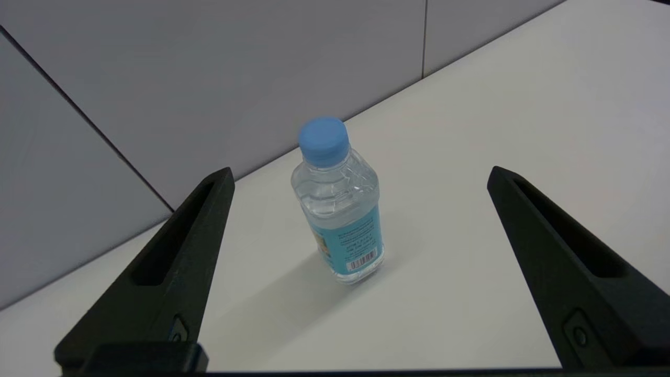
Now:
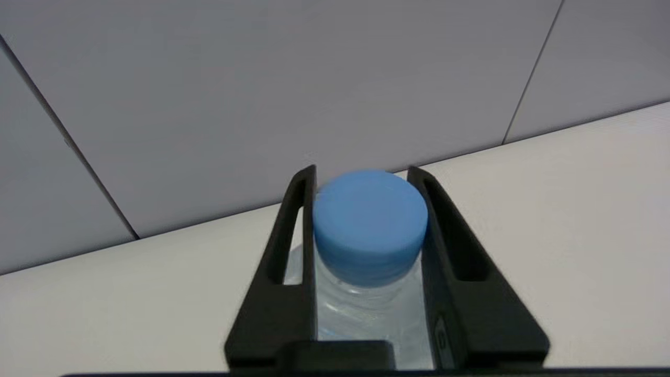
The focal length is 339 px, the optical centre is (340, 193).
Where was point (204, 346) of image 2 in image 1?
[242, 261]
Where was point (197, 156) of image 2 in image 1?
[200, 142]
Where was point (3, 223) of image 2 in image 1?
[87, 219]
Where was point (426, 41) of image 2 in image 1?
[336, 21]
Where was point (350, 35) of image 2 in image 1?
[281, 33]
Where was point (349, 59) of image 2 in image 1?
[285, 49]
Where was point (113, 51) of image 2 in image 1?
[133, 86]
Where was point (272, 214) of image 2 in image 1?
[262, 172]
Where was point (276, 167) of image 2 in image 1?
[255, 137]
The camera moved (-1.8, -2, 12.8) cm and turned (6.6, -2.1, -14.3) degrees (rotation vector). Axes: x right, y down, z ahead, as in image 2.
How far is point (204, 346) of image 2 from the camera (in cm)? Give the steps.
Same point in image 1: (242, 261)
Lens distortion: small
Corrected for the turn = (242, 261) rotated by (-6.6, 2.1, 14.3) degrees = (234, 276)
Shift in y = 276 − 346 = -70 px
Pixels from centre = 276 − 193 = 83 px
Depth = (focal length × move down − pixels from centre × move ahead) / shift = (339 × (-2) − 83 × 12.8) / (-70) = (-678 − 1062.4) / (-70) = -1740.4 / (-70) = 24.9 cm
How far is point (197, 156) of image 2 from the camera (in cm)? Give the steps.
Same point in image 1: (200, 142)
Lens distortion: small
Corrected for the turn = (200, 142) rotated by (-6.6, 2.1, 14.3) degrees = (228, 151)
Shift in x = 228 − 197 = 31 px
Pixels from centre = 228 − 340 = -112 px
Depth = (focal length × move right − pixels from centre × move ahead) / shift = (339 × (-1.8) − (-112) × 12.8) / 31 = (-610.2 − (-1433.6)) / 31 = 823.4 / 31 = 26.6 cm
